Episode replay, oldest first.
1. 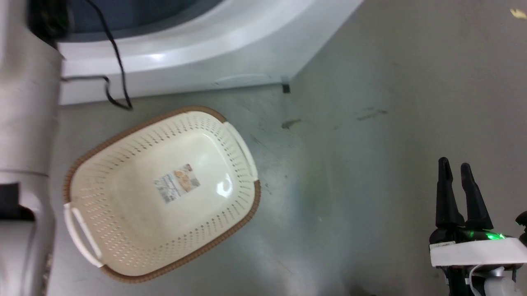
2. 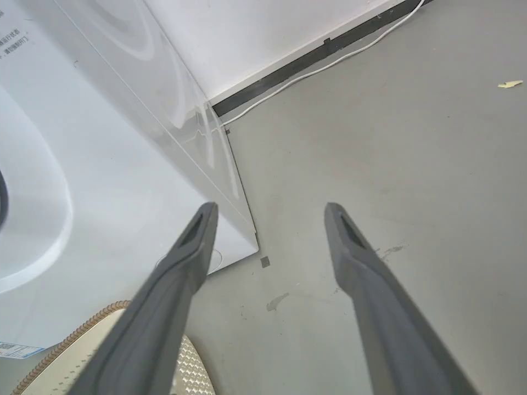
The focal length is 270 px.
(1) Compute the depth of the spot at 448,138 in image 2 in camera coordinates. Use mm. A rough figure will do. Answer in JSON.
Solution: {"answer_mm": 524}
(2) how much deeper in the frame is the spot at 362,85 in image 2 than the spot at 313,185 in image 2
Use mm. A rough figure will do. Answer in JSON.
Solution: {"answer_mm": 109}
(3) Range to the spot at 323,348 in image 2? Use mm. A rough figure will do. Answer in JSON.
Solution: {"answer_mm": 410}
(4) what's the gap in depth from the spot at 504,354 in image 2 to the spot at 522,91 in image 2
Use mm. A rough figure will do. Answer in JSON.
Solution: {"answer_mm": 187}
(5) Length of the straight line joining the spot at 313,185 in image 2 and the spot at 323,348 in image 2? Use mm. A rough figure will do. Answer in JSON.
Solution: {"answer_mm": 315}
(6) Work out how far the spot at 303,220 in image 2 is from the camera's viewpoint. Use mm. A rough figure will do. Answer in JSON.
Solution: {"answer_mm": 551}
